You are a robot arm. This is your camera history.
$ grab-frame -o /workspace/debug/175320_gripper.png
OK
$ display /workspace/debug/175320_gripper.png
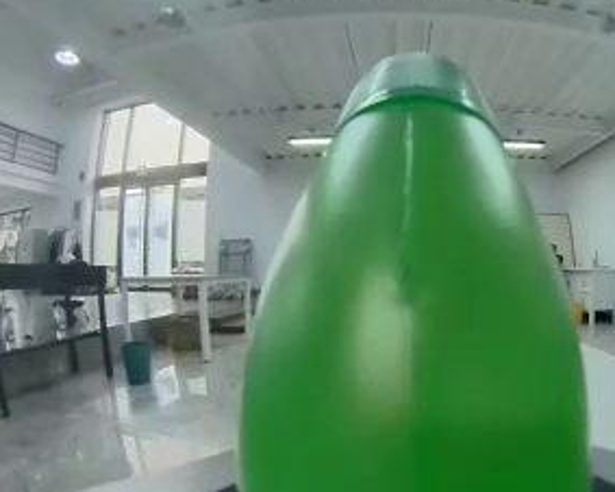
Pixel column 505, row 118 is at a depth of 12.5ft.
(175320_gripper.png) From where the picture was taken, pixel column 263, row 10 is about 8.2ft away.
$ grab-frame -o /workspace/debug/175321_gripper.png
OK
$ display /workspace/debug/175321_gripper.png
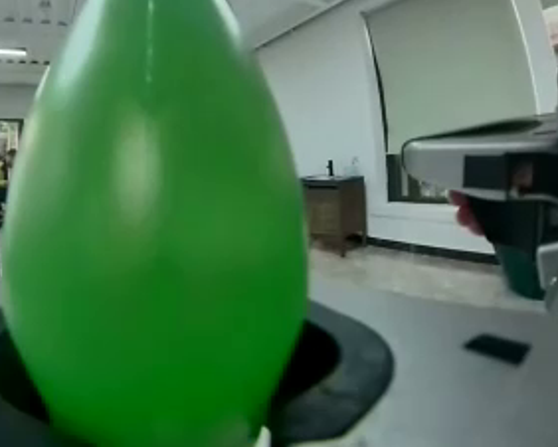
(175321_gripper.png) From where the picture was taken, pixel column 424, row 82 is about 10.4ft away.
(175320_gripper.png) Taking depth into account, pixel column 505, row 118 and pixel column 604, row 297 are 10.1ft apart.
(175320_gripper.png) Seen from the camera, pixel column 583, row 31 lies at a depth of 5.8ft.
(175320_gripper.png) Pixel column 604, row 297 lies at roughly 11.3ft from the camera.
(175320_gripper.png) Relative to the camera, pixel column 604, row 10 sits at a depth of 5.4ft.
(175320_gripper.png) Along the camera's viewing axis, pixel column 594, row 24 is 5.7ft out.
